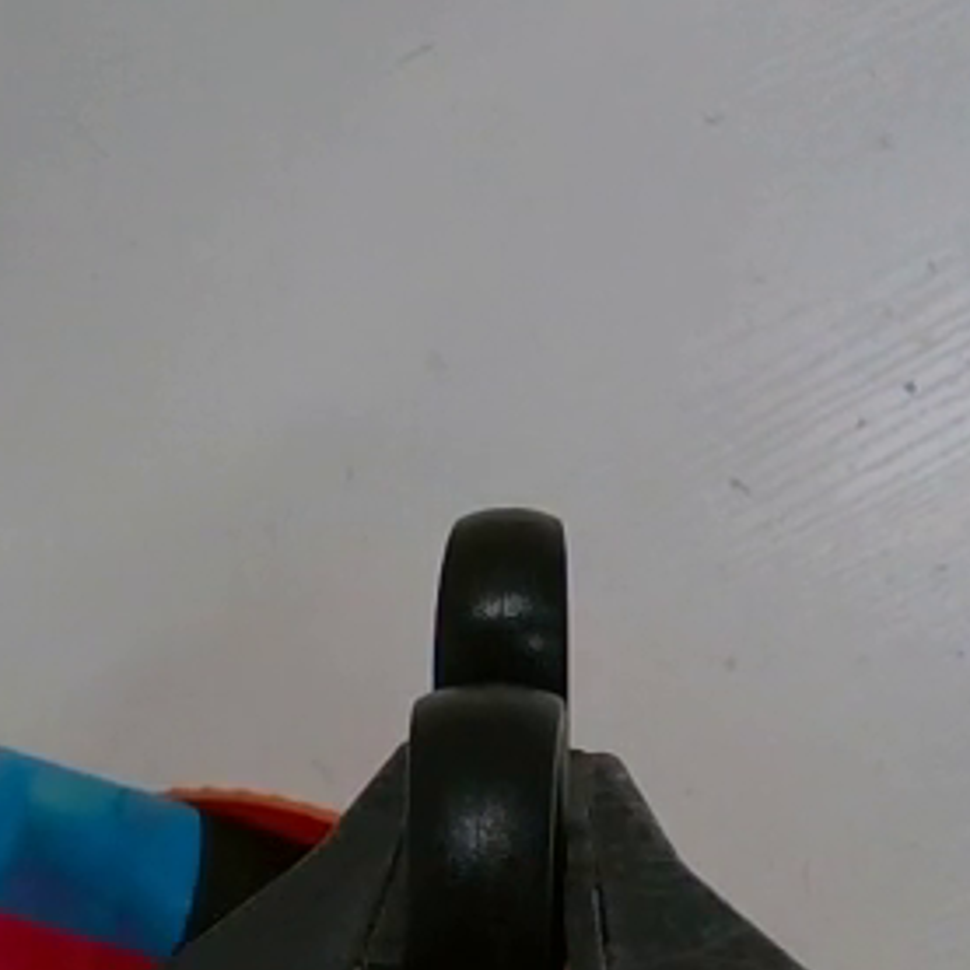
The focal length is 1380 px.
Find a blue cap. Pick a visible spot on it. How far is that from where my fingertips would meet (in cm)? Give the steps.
Where the fingertips would meet: at (519, 775), depth: about 14.9 cm
Blue cap: at (61, 849), depth: about 19.3 cm
Forward = object depth - fingertip depth = 19.3 - 14.9 = 4.4 cm
Right of the fingertips: about -6.7 cm
Down from the fingertips: about 1.5 cm
Straight-line distance = sqrt(forward^2 + right^2 + down^2) = sqrt(4.4^2 + (-6.7)^2 + 1.5^2) = 8.2 cm
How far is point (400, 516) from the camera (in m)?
0.322
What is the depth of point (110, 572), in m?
0.335
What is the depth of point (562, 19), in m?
0.344
